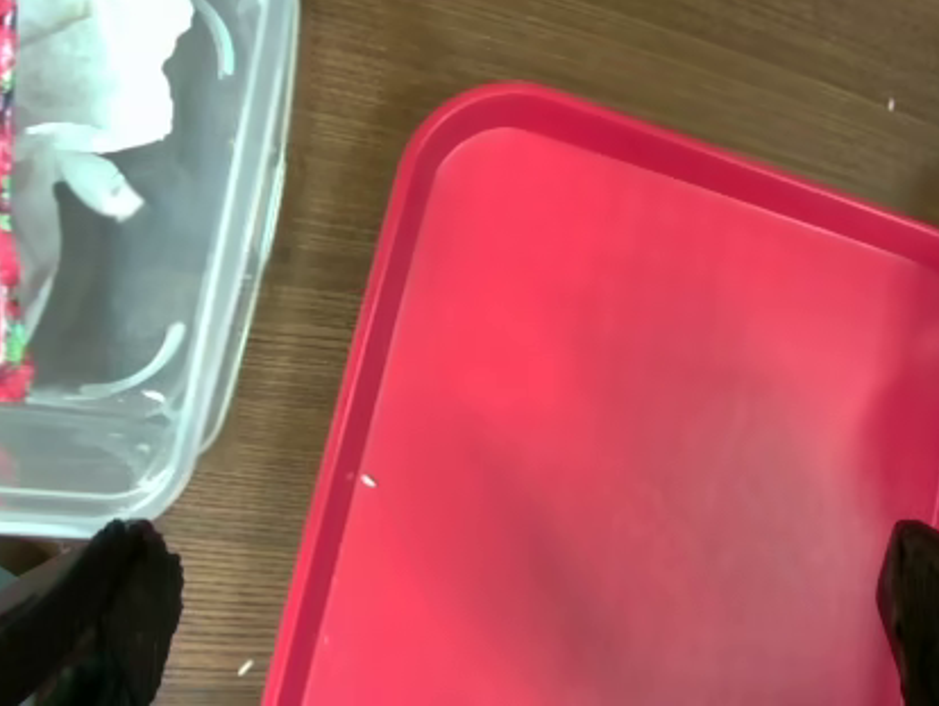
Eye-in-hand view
forward gripper travel left to the textured red tray at (672, 387) (centimeters) = 19.4
the textured red tray at (672, 387) horizontal side vs hand = right
